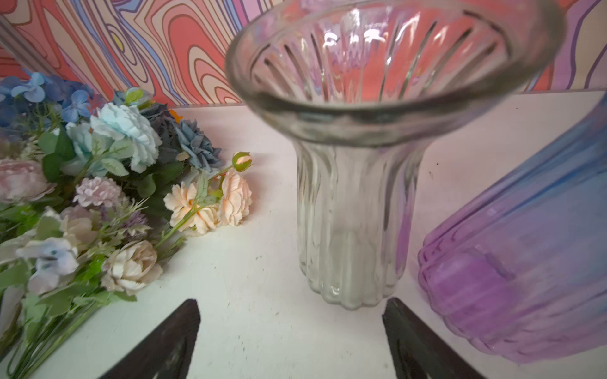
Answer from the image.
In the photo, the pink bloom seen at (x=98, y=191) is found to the left of the gripper.
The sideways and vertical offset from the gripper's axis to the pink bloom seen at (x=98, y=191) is 21.6 cm to the left and 2.3 cm down.
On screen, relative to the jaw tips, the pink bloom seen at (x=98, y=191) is higher.
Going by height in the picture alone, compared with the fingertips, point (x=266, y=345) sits lower.
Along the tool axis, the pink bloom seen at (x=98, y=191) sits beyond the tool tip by 15.4 cm.
